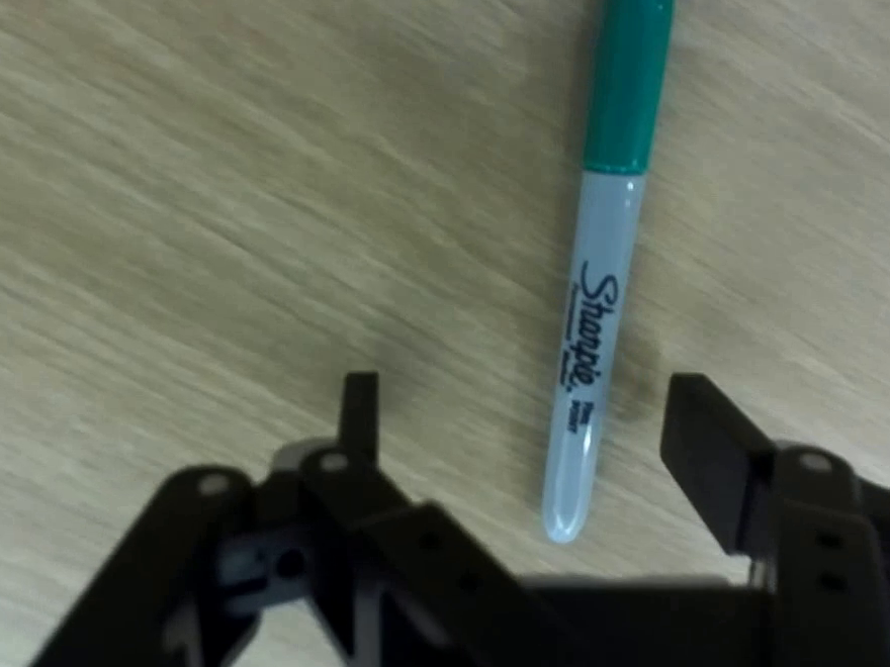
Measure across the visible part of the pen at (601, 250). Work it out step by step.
True size ≈ 1.1 cm
Opposite edges: (574, 246), (630, 256)
Apparent size = √((630 - 574)² + (256 - 246)²) = 57 px
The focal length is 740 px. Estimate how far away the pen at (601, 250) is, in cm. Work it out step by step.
Depth = focal length × true size / apparent size = 740 × 1.1 / 57 = 14.3 cm
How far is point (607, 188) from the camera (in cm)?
14.9
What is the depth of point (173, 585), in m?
0.092
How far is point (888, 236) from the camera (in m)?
0.162
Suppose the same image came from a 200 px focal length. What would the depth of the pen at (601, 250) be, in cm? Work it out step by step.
Depth = focal length × true size / apparent size = 200 × 1.1 / 57 = 3.9 cm
